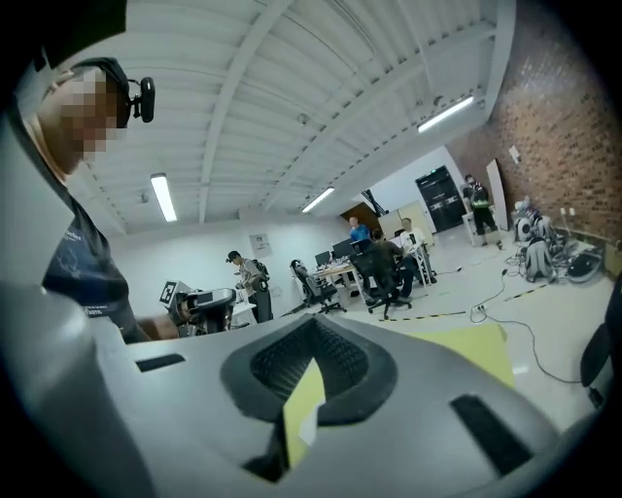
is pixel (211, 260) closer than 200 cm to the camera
No.
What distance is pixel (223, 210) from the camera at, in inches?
Depth: 125.2 in.
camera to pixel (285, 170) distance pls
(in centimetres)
The camera is 267.5 cm from pixel (285, 170).
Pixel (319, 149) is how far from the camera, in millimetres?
Around 2101 mm.
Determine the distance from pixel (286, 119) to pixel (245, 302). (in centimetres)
roughly 316.5 cm
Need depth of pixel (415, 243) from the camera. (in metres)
The camera is 2.158 m from pixel (415, 243).
